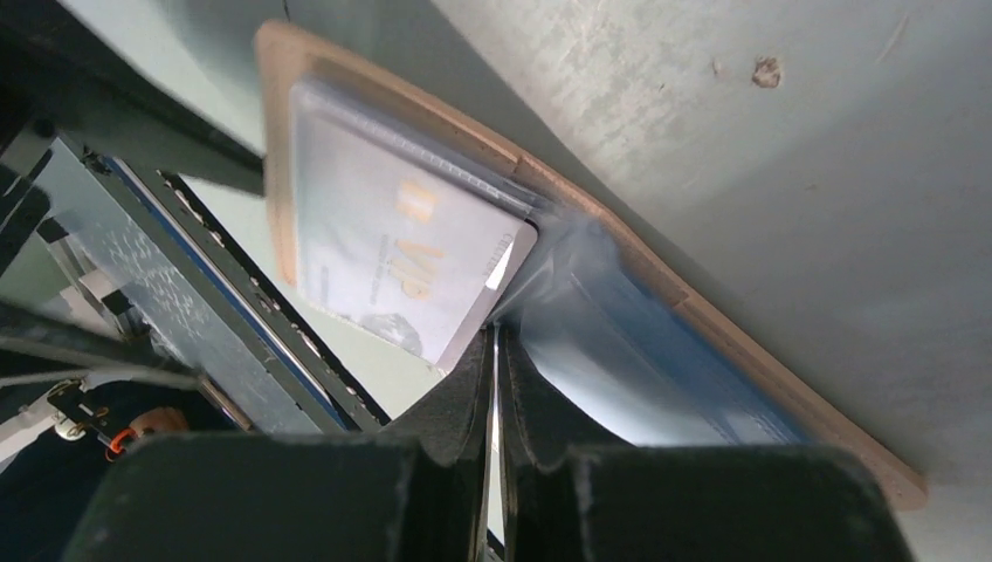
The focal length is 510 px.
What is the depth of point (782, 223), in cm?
8.3
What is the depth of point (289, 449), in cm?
3.3
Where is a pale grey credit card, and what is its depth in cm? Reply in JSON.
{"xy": [411, 251], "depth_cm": 12.9}
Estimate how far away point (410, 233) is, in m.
0.12
